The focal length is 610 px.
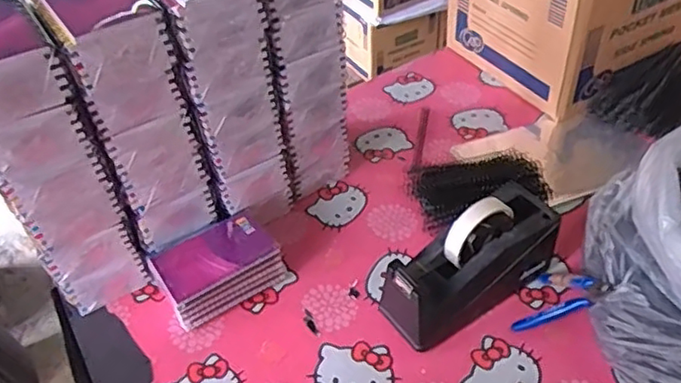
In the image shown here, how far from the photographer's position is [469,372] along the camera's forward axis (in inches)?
25.51

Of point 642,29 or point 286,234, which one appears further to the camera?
point 642,29

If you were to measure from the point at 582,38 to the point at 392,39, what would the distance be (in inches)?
65.62

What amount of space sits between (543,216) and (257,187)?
34.7 centimetres

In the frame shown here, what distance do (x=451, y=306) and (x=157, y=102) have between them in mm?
376

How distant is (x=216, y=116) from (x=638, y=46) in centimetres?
67.0

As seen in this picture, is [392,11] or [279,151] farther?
[392,11]

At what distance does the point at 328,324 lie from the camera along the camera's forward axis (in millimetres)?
705

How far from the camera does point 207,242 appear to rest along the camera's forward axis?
766 millimetres

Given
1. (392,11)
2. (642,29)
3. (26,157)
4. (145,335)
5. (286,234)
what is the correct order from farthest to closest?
1. (392,11)
2. (642,29)
3. (286,234)
4. (145,335)
5. (26,157)

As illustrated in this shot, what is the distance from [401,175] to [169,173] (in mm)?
342

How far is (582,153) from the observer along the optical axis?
0.995 m

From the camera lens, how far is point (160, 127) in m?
0.644

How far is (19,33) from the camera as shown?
1.870ft

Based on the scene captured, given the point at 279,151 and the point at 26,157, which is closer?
the point at 26,157

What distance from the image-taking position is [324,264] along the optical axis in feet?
2.550

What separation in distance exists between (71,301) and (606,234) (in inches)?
24.08

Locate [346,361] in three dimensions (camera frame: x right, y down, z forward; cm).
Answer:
(0.6, 18.8, 66.9)

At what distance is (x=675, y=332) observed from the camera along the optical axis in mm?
567

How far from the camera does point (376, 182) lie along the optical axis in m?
0.876

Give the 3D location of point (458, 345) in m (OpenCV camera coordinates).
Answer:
(0.131, 0.171, 0.672)

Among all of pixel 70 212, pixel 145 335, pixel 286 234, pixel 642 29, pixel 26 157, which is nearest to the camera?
pixel 26 157

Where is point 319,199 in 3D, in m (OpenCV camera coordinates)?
(-0.030, 0.011, 0.864)
